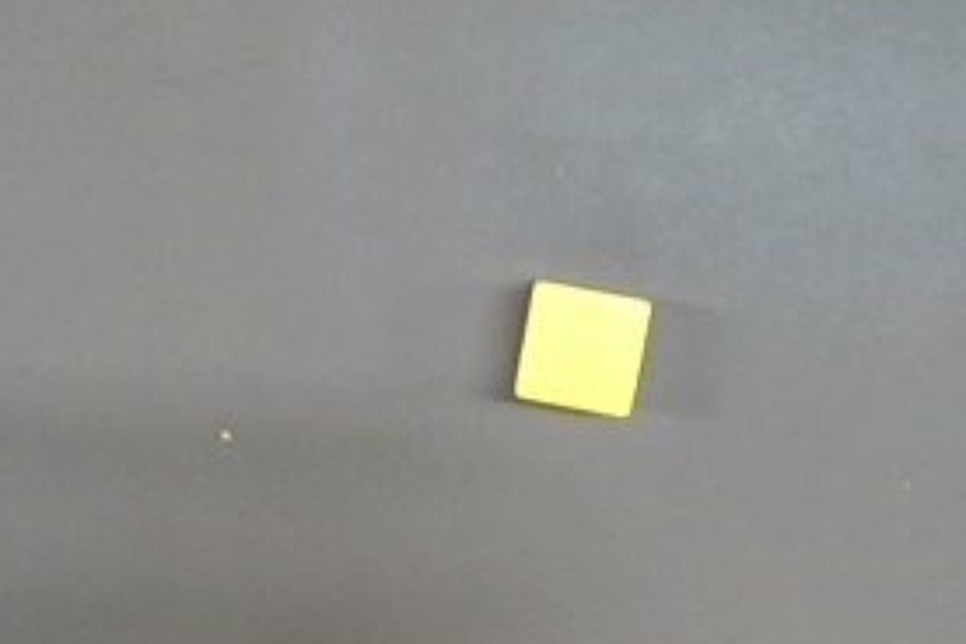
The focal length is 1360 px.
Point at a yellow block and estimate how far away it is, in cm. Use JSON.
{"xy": [582, 358], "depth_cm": 56.5}
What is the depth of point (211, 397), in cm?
62.6
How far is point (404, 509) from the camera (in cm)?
62.9
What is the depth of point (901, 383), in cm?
60.6
